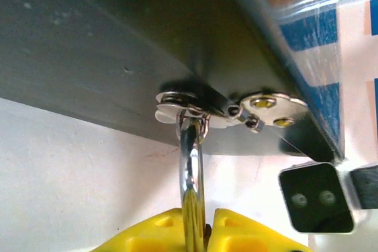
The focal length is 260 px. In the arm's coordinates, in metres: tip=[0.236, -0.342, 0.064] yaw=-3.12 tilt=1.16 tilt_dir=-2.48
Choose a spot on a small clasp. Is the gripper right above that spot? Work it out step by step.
Small clasp: at (195, 108)
Going straight down, the gripper lands at: (112, 209)
Error right in the image ≈ -0.023 m (measured parallel to the ground, though from here the point appears right of the landing spot)
Error up in the image ≈ 0.037 m
Image right, in the arm's axes = (cos(yaw), sin(yaw)) = (cos(-3.12), sin(-3.12)) = (-1.000, -0.022)
Image up, in the arm's axes = (-sin(yaw), cos(yaw)) = (0.022, -1.000)
Move = error right × image right + error up × image up = -0.023 × (-1.000, -0.022) + 0.037 × (0.022, -1.000) = (0.024, -0.036) m
Goal = tip + move = (0.236, -0.342) + (0.024, -0.036) = (0.260, -0.378) m
Length of the move = √(0.024² + (-0.036)²) = 0.043 m
Lined up (within 0.02 m)? 0.043 ≥ 0.02, so no
